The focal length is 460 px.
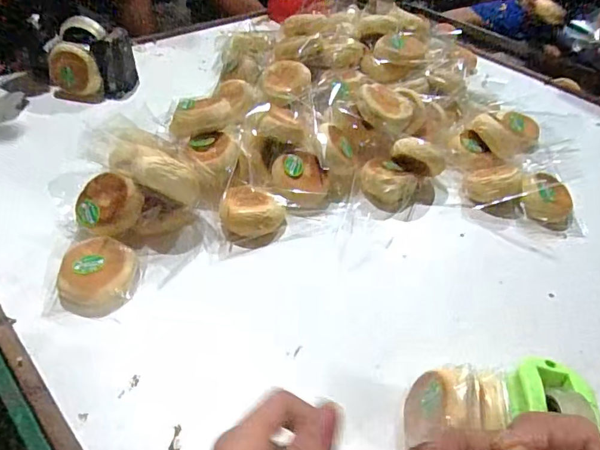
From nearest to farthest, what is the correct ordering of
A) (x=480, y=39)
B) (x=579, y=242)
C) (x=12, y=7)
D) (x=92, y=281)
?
(x=92, y=281)
(x=579, y=242)
(x=12, y=7)
(x=480, y=39)

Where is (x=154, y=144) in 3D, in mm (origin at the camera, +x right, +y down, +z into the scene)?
(-210, -116, 661)

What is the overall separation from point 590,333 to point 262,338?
0.434 metres

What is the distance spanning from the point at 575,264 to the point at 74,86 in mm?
929

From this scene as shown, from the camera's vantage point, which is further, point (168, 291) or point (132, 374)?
point (168, 291)

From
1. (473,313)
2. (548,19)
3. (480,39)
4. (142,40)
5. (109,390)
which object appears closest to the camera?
(109,390)

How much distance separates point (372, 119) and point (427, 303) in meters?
0.311

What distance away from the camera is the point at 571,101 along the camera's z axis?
1.069 m

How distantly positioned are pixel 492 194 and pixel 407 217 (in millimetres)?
148

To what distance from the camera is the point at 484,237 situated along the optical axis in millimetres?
717

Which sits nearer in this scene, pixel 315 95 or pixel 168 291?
pixel 168 291

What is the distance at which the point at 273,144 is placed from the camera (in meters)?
0.715

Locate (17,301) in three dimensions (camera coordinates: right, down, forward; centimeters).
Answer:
(-34.0, 9.2, 55.3)

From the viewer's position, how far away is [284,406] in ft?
0.824

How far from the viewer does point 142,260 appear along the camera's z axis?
1.958 feet

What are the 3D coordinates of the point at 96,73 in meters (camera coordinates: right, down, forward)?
(-0.386, -0.287, 0.872)

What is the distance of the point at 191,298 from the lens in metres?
0.586

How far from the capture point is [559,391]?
16.53 inches

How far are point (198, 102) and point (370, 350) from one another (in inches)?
17.65

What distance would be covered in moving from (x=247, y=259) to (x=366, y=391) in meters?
0.237

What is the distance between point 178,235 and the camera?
66.2 centimetres

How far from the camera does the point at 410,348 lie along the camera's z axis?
56.4 cm

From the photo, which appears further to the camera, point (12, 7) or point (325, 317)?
point (12, 7)
